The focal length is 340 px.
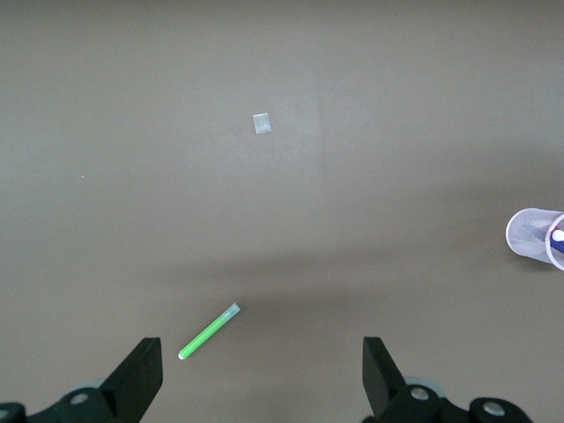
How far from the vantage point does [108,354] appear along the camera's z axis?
586 millimetres

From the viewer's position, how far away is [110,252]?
1.860 ft

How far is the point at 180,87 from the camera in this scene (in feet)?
1.766

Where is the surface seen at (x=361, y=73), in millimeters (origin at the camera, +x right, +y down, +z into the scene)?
(121, -224, 537)

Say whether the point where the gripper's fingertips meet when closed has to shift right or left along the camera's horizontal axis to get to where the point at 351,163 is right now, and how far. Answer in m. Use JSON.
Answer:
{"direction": "right", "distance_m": 0.118}

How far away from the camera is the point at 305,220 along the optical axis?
0.562 m

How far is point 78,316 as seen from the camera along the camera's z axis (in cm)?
57.9

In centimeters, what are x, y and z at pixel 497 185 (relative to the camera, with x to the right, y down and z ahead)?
(34.9, -4.9, 55.6)

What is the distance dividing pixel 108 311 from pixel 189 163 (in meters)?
0.288

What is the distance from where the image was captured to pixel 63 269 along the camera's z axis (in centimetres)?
57.0

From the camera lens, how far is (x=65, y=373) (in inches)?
23.21

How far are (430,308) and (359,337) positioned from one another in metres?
0.129

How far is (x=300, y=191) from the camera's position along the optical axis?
0.556 meters

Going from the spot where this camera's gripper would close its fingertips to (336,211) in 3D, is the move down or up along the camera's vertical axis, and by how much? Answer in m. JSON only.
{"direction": "up", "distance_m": 0.068}

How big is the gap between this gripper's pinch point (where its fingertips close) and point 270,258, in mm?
404

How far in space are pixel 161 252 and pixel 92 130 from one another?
0.224m

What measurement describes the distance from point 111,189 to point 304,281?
35.2 cm

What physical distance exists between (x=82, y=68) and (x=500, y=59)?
66.1 centimetres

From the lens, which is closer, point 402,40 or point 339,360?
point 402,40

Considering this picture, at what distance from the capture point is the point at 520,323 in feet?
1.906

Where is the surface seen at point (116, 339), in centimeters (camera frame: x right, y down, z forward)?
(-28.9, 21.4, 58.3)

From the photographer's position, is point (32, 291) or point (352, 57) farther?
point (32, 291)

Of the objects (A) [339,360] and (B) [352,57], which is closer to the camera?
(B) [352,57]

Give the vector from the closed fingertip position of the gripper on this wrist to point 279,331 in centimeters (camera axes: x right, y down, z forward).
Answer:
(0.2, 13.6, 41.7)

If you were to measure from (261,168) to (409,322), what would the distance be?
14.22 inches
